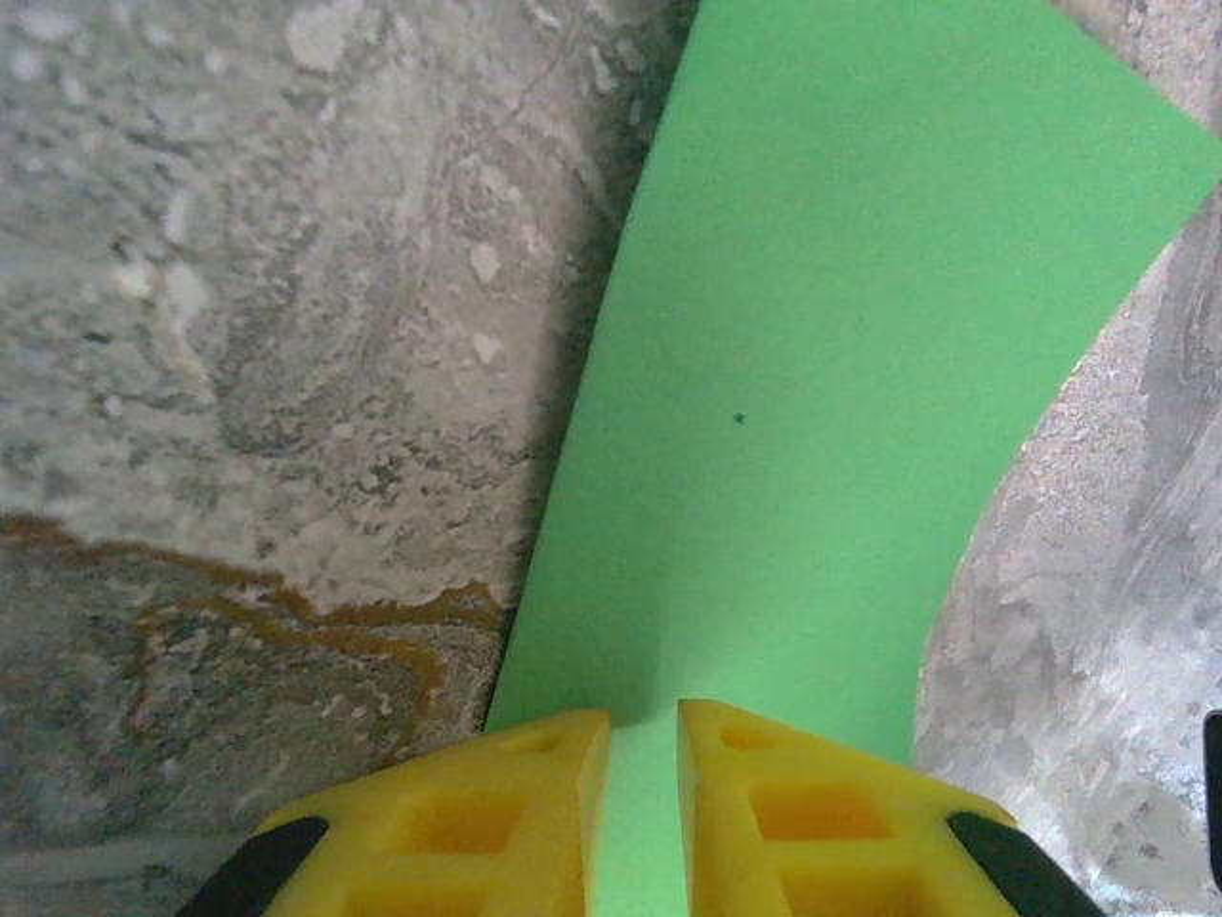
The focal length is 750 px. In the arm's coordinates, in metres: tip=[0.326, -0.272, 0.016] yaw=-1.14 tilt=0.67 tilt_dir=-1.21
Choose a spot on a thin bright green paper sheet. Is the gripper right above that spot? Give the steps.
Thin bright green paper sheet: pixel (902, 201)
Where the gripper would land: (624, 734)
Offset right in the picture: about 0.040 m
Offset up in the picture: about 0.060 m
Picture right, in the arm's axes = (cos(yaw), sin(yaw)) = (cos(-1.14), sin(-1.14)) = (0.418, -0.909)
Picture up, in the arm's axes = (-sin(yaw), cos(yaw)) = (0.909, 0.418)
Move = offset right * picture right + offset up * picture up = 0.040 * (0.418, -0.909) + 0.060 * (0.909, 0.418) = (0.071, -0.011) m
Goal = tip + move = (0.326, -0.272) + (0.071, -0.011) = (0.397, -0.283) m
Length of the move = sqrt(0.071^2 + (-0.011)^2) = 0.072 m
Lined up (within 0.02 m)? 0.072 >= 0.02, so no
